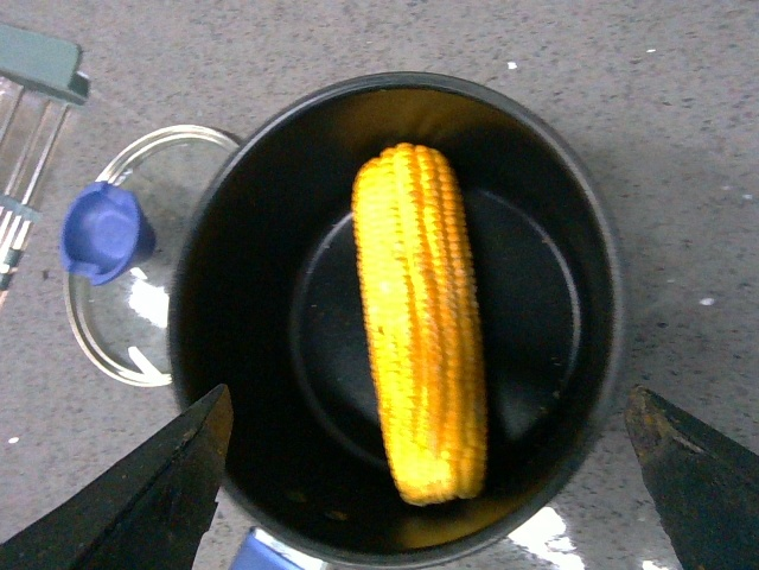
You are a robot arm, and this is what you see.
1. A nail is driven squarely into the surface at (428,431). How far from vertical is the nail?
9°.
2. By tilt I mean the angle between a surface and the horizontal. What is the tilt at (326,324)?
1°.
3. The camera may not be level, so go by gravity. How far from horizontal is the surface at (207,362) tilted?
83°.
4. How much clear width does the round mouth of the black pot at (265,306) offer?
0.167 m.
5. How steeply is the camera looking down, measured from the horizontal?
67°.
